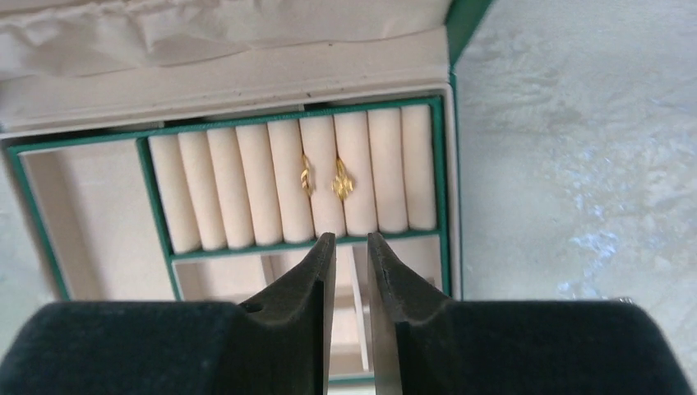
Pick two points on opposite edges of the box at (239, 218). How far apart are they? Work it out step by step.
Physical size ≈ 22.1 cm
Edges: (44, 258), (458, 174)
Size in the image = sqrt((458 - 44)^2 + (258 - 174)^2) = 422 px
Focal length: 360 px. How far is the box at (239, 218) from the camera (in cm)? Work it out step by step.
Distance = focal length * physical size / size in the image = 360 * 22.1 / 422 = 18.9 cm
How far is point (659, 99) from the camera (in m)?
0.214
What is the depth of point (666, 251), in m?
0.240
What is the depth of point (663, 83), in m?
0.212
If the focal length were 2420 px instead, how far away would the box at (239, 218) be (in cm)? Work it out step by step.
Distance = focal length * physical size / size in the image = 2420 * 22.1 / 422 = 126.7 cm
